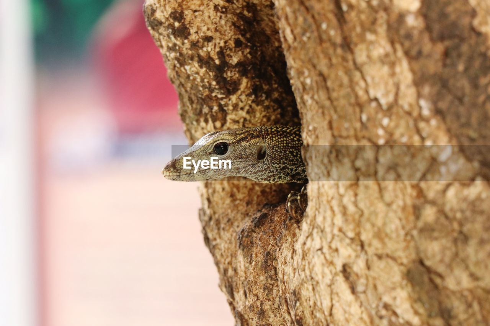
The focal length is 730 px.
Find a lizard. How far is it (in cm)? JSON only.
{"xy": [249, 159], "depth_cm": 35.7}
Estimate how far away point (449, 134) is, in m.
0.261
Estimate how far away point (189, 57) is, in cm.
36.8
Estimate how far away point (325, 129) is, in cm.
27.8
